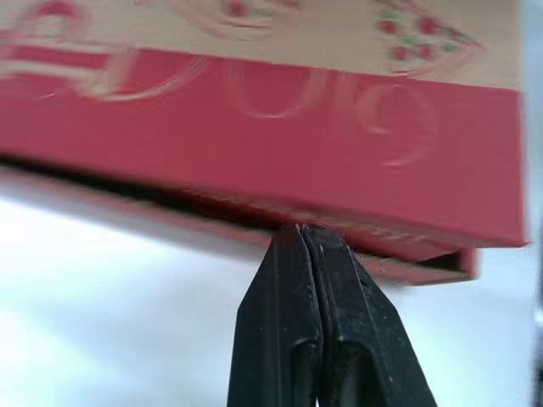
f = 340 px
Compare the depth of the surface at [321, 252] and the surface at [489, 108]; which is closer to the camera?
The surface at [321, 252]
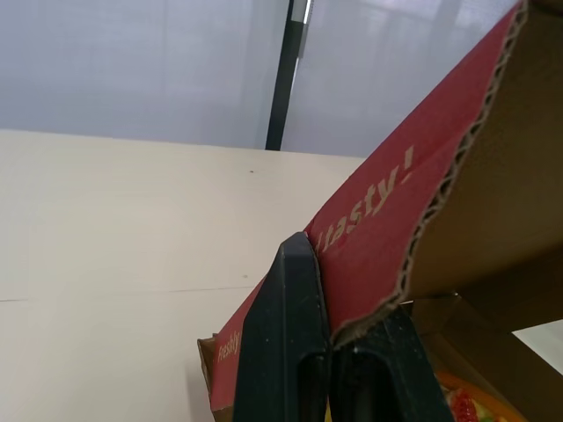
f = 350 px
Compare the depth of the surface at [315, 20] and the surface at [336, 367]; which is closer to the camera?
The surface at [336, 367]
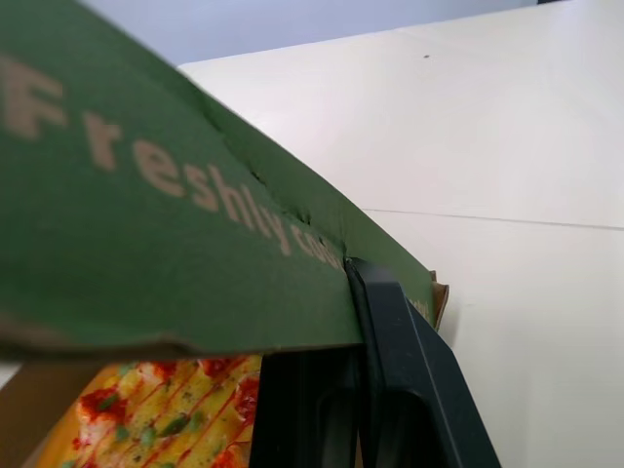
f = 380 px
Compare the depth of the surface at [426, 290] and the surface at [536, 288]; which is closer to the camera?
The surface at [426, 290]
